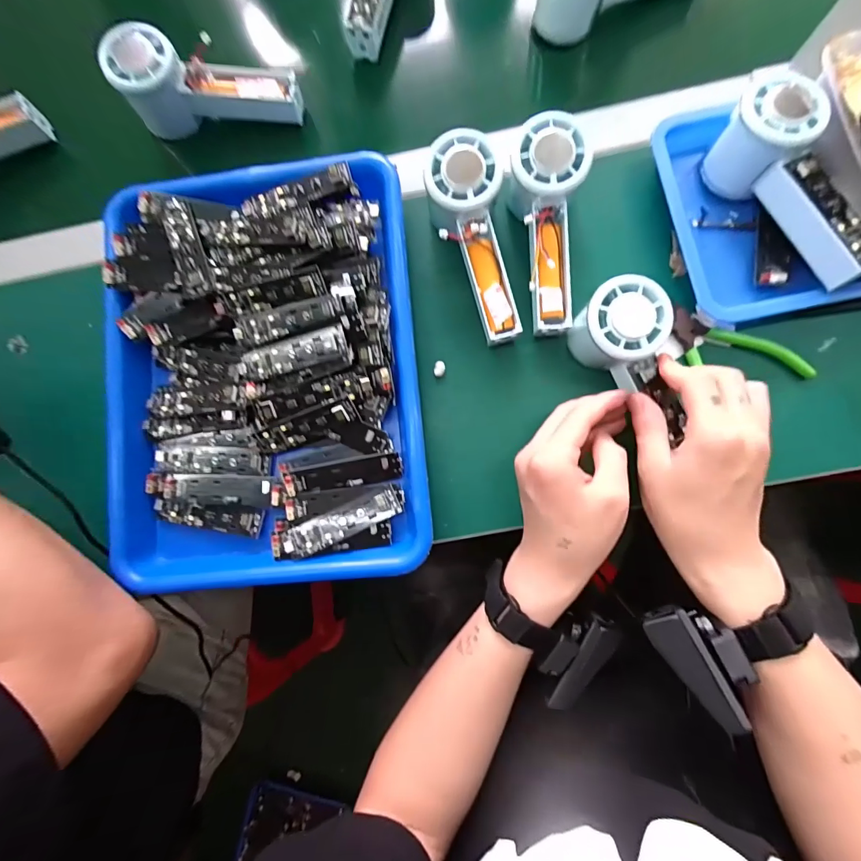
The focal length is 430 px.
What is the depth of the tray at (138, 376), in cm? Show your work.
Edges: (267, 165), (267, 585)
Actual span ≈ 34.2 cm
Span in the image = 585 - 165 = 420 px
Distance from the camera = focal length × actual span / span in the image = 430 × 34.2 / 420 = 35.0 cm
